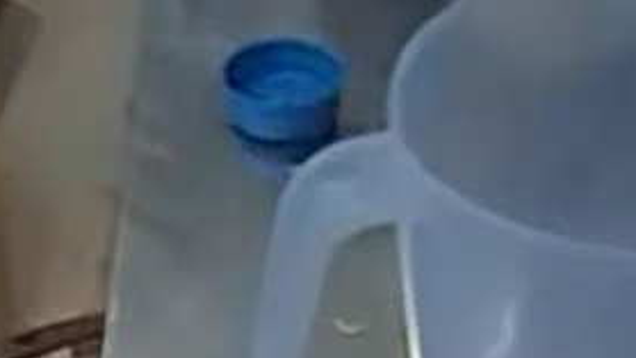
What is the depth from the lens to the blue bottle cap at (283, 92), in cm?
84.4
